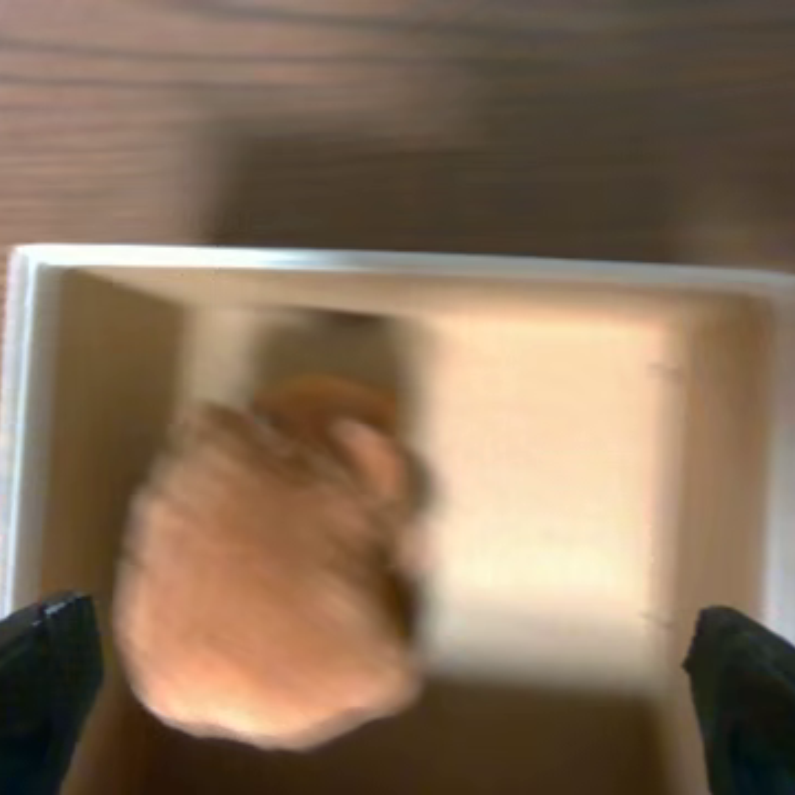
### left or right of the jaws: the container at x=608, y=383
right

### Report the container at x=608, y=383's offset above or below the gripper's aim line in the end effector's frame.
down: 32 millimetres

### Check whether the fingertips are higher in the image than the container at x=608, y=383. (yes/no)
no

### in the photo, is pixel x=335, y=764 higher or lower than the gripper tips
lower

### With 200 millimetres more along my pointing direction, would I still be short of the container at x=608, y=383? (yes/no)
no

